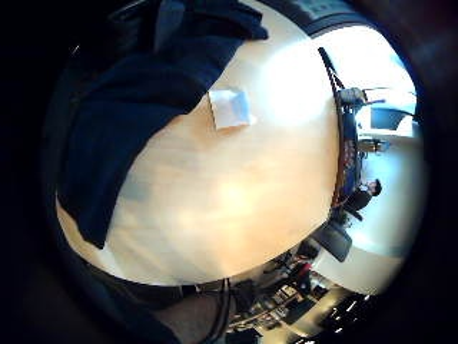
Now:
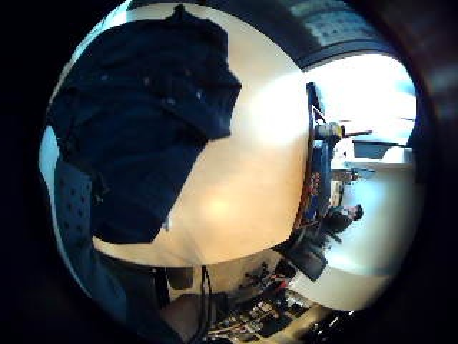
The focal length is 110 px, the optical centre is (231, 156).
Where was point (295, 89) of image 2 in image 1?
[308, 54]
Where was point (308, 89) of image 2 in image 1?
[320, 54]
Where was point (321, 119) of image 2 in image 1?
[339, 85]
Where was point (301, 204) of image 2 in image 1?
[337, 183]
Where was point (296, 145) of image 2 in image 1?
[326, 114]
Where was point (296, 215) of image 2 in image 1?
[333, 197]
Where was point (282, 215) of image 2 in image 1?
[321, 199]
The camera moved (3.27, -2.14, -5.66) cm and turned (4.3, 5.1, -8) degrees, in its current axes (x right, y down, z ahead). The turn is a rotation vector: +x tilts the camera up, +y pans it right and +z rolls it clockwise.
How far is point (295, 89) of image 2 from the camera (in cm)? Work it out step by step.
In image 1: (308, 54)
Lens distortion: too large to triangulate
Depth by eye ≈ 28.9 cm
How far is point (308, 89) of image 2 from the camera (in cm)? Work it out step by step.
In image 1: (320, 54)
Lens distortion: too large to triangulate
Depth by eye ≈ 33.0 cm
